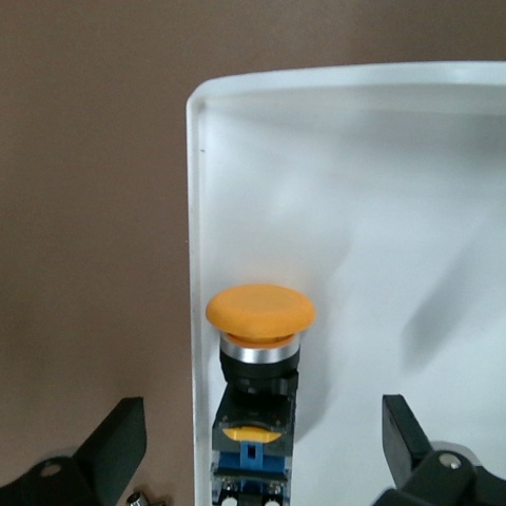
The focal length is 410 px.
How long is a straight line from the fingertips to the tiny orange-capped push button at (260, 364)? 2.8cm
